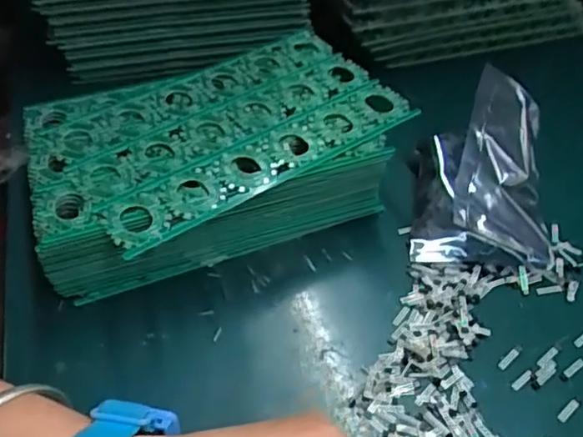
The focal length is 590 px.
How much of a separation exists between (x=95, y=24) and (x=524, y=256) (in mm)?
362

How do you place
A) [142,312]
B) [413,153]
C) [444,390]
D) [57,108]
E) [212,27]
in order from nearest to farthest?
[444,390] → [142,312] → [57,108] → [413,153] → [212,27]

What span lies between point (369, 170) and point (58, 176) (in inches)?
7.17

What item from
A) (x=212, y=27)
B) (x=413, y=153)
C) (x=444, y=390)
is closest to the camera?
(x=444, y=390)

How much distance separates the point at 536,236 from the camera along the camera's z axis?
14.45 inches

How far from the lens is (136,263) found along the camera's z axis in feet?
1.144

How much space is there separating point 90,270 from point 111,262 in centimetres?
1.3

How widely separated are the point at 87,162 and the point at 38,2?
7.08 inches

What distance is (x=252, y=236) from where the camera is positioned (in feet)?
1.215

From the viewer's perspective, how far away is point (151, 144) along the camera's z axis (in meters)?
0.355

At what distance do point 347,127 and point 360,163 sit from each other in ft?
0.096

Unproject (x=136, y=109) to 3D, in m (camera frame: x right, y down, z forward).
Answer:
(-0.099, -0.070, 0.379)

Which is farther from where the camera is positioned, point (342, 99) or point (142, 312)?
point (342, 99)

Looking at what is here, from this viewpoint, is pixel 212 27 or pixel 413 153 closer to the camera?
pixel 413 153

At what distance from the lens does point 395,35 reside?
497mm

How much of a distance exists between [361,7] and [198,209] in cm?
24.9

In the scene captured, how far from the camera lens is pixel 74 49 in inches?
18.85

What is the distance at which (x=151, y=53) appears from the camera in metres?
0.498

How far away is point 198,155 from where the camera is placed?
34.9 centimetres

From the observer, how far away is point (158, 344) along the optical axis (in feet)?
1.099

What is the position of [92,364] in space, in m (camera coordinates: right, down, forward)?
(-0.109, 0.080, 0.323)

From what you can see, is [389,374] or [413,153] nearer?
[389,374]

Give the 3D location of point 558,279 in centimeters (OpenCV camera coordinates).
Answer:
(16.2, 3.7, 35.9)
